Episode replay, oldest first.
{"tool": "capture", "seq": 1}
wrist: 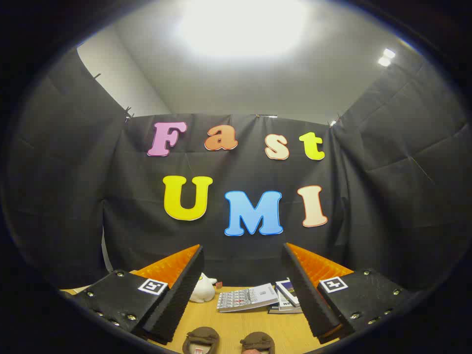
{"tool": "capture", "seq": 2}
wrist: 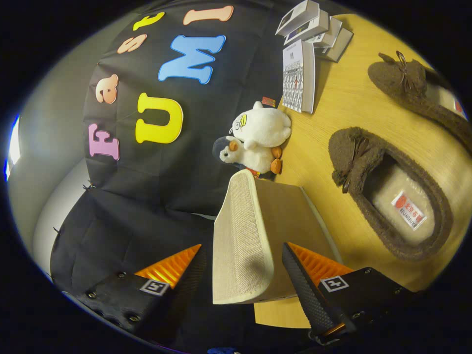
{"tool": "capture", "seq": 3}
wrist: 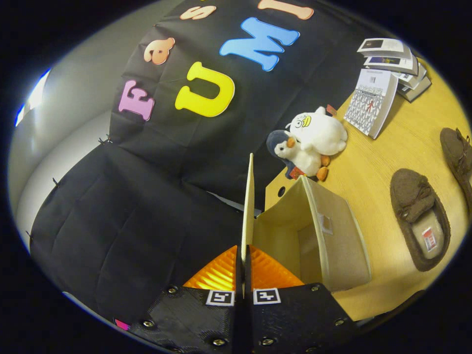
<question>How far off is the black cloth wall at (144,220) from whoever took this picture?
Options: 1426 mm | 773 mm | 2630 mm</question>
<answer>773 mm</answer>
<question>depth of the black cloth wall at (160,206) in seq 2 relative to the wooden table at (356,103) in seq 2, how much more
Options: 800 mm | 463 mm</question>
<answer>800 mm</answer>
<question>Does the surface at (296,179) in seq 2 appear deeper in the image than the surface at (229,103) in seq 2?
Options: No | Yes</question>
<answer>No</answer>
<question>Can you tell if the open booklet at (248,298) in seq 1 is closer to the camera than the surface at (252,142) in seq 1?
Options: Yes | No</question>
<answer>Yes</answer>
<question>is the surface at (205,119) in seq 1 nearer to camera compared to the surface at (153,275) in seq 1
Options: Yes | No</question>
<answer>No</answer>
